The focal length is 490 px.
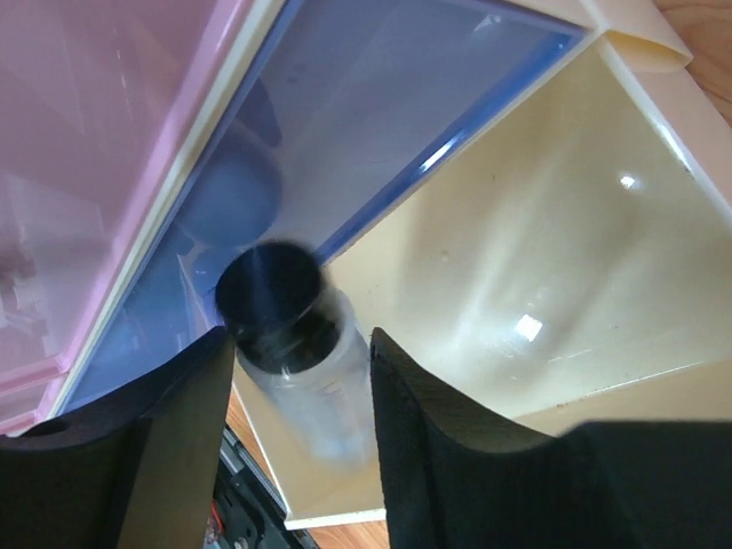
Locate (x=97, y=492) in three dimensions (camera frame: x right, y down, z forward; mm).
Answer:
(-31, 25, 54)

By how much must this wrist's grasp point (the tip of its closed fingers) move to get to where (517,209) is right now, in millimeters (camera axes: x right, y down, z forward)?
(82, -45, 60)

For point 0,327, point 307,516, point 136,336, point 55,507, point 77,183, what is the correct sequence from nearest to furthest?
point 55,507
point 77,183
point 0,327
point 136,336
point 307,516

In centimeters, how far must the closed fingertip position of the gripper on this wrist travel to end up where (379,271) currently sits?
12.3

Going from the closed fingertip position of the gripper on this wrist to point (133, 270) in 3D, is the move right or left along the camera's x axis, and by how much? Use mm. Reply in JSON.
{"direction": "left", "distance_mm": 30}

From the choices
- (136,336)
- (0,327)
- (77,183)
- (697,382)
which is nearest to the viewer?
(77,183)

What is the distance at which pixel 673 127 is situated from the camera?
111mm

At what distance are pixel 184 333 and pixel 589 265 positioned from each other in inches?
5.95

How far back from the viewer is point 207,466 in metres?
0.107

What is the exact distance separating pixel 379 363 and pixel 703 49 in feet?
0.468

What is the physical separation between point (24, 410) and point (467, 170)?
0.199 m

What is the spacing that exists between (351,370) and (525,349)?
0.108 m

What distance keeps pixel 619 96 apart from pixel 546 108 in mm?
25

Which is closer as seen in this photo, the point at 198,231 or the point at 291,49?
the point at 291,49

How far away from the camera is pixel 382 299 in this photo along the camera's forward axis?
26.8 cm

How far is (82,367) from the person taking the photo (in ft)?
0.479

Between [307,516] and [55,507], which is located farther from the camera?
[307,516]

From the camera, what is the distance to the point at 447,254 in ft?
0.775

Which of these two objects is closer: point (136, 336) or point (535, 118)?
point (136, 336)

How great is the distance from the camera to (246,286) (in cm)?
12.7

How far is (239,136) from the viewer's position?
0.081 meters

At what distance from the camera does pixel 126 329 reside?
13.3 cm

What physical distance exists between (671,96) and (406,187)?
0.069 meters

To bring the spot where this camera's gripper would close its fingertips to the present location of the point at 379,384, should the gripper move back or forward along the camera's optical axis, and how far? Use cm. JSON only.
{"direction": "back", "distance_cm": 3.6}

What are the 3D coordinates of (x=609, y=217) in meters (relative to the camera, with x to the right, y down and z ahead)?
(0.087, -0.021, 0.187)

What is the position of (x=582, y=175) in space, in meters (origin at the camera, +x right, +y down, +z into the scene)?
(0.079, -0.037, 0.190)

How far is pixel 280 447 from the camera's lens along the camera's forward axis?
0.253m
